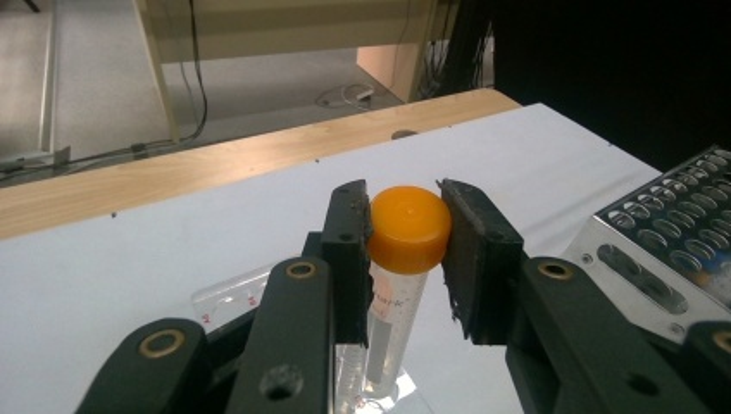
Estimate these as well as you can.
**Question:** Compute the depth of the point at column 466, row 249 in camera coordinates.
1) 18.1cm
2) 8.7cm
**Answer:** 2

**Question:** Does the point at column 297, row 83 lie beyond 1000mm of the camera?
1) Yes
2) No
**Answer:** 1

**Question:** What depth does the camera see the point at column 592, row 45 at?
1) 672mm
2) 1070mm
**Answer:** 2

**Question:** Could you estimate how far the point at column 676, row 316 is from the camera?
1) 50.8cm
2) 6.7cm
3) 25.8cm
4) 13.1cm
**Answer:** 3

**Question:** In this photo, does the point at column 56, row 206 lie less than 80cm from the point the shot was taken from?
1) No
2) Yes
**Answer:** 2

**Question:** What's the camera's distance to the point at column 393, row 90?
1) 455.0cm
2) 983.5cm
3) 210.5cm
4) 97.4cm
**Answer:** 3

